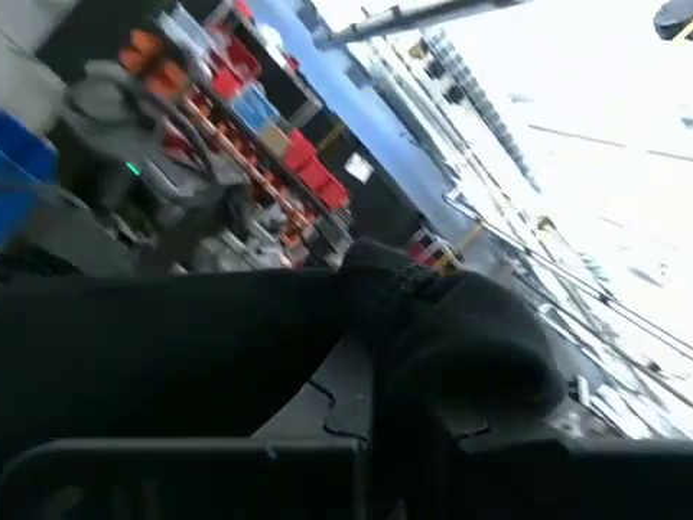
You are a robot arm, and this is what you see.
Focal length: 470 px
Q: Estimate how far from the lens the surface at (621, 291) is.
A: Roughly 4.77 m from the viewpoint.
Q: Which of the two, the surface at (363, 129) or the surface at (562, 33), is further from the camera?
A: I'd go with the surface at (363, 129).
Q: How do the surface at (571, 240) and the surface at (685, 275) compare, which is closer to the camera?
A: The surface at (685, 275), it seems.
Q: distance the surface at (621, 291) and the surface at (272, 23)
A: Roughly 4.49 m.
